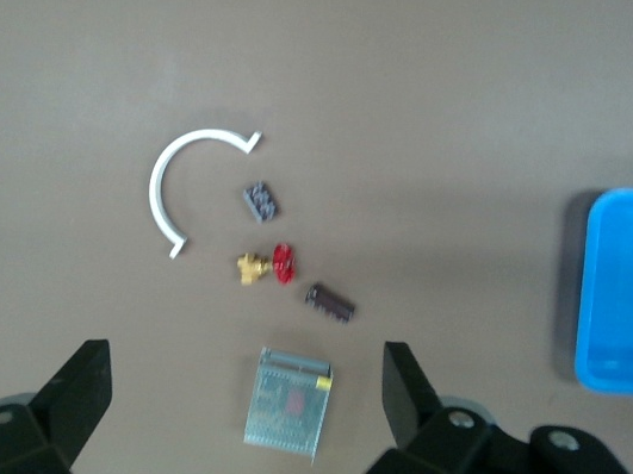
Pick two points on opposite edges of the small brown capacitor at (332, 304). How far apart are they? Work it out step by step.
Actual size ~ 6.6 cm
Edges: (309, 290), (352, 316)
Apparent size = sqrt((352 - 309)**2 + (316 - 290)**2) = 50 px
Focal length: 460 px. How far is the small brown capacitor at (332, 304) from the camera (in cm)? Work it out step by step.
Distance from the camera = focal length * actual size / apparent size = 460 * 6.6 / 50 = 60.7 cm
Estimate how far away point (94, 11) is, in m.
0.61
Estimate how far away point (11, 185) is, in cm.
64.3
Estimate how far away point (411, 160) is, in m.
0.61
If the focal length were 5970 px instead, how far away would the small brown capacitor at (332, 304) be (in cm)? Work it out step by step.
Distance from the camera = focal length * actual size / apparent size = 5970 * 6.6 / 50 = 788.0 cm
